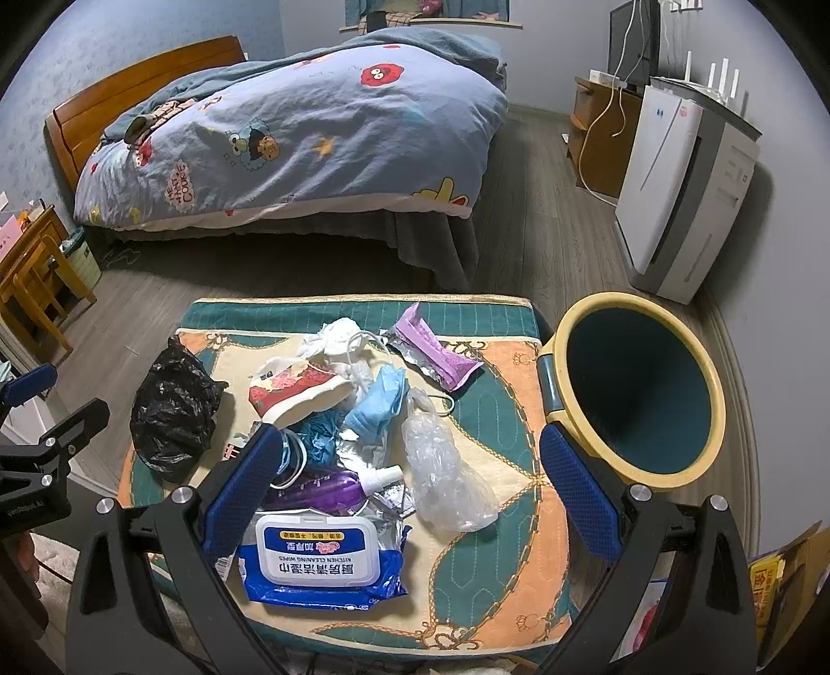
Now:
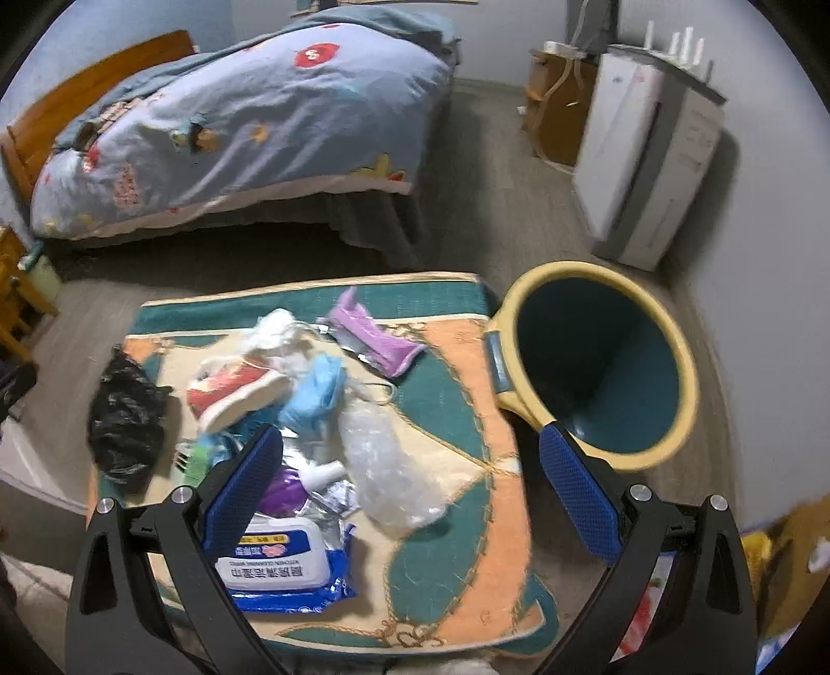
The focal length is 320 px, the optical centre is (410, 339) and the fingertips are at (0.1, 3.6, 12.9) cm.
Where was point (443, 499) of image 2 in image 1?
[493, 508]
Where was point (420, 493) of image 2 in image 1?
[473, 500]
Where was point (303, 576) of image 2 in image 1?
[353, 574]
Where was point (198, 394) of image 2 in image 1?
[262, 392]
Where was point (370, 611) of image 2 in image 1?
[411, 612]
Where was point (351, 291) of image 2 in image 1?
[415, 307]
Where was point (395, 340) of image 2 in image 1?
[456, 356]
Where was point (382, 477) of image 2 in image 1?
[444, 482]
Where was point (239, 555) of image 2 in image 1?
[291, 550]
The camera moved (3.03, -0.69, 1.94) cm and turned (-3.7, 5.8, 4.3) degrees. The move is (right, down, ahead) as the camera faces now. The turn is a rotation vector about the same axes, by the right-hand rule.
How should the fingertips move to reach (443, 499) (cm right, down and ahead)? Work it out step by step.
Match in image 1: (493, 508)
Lens distortion: too large to triangulate
Depth by eye ~ 22.9 cm
Right of the camera ~ 2.6 cm
Down from the camera ~ 12.6 cm
From the fingertips = (right, down, depth) - fingertips = (2.6, 12.6, 22.9) - (0.1, 3.6, 12.9) = (2.5, 9.0, 10.0) cm
Between the fingers? no
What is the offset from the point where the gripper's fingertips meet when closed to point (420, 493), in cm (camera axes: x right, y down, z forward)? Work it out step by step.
Match in image 1: (473, 500)
Lens distortion: too large to triangulate
Depth by eye ~ 22.6 cm
Right of the camera ~ 0.8 cm
Down from the camera ~ 11.8 cm
From the fingertips = (right, down, depth) - fingertips = (0.8, 11.8, 22.6) - (0.1, 3.6, 12.9) = (0.7, 8.2, 9.7) cm
Between the fingers? no
